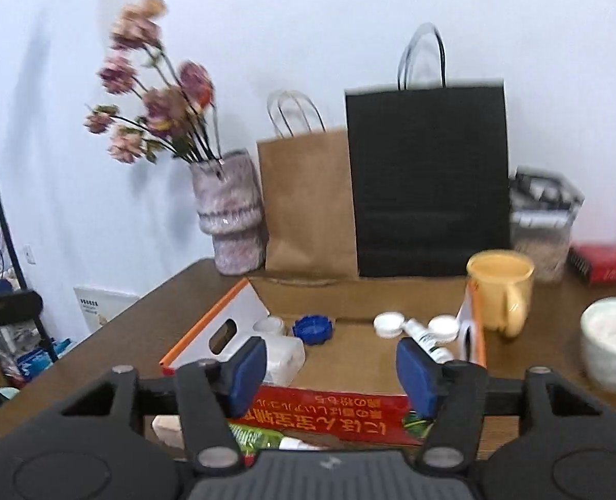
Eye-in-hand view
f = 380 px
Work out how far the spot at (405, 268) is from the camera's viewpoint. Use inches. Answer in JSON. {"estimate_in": 24.8}
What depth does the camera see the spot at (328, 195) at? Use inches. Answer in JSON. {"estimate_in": 27.0}
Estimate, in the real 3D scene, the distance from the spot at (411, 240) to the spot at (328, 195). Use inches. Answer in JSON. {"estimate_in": 6.8}
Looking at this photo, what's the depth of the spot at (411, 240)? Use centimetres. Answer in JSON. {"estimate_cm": 60.8}
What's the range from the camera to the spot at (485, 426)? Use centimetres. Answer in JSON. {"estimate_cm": 31.9}
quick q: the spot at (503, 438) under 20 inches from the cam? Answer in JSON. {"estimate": true}
